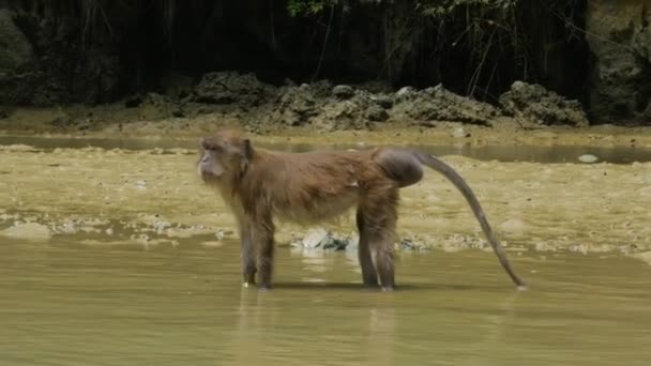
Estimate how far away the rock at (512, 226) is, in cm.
1071.1
